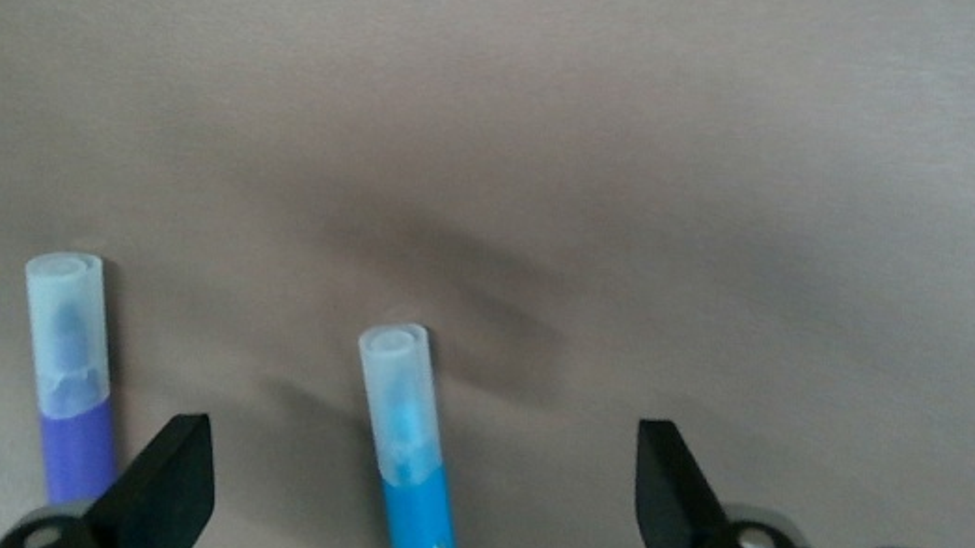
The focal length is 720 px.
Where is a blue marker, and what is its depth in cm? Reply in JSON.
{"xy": [394, 353], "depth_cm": 16.5}
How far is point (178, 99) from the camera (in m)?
0.157
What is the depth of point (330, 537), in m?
0.187
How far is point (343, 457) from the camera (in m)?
0.180
